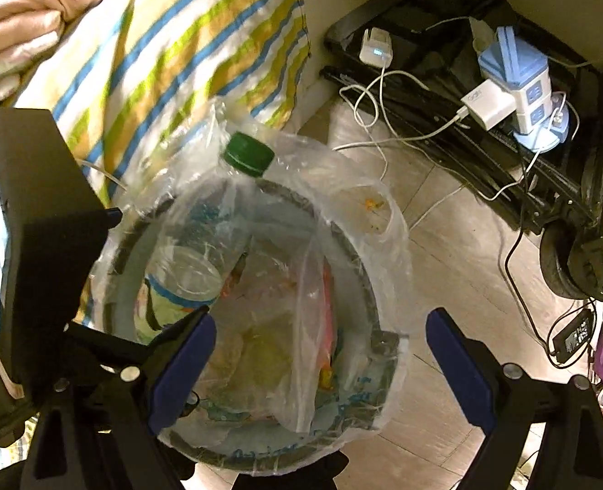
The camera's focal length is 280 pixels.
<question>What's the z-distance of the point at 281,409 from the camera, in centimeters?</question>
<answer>19.1 cm.</answer>
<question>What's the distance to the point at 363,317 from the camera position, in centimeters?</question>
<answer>19.2 cm.</answer>
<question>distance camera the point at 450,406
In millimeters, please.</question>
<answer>422 mm.</answer>
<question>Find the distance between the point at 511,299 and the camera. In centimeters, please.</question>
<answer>43.2 cm.</answer>
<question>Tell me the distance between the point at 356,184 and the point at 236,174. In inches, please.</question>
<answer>5.3 in.</answer>
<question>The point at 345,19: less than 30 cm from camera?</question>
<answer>No.</answer>
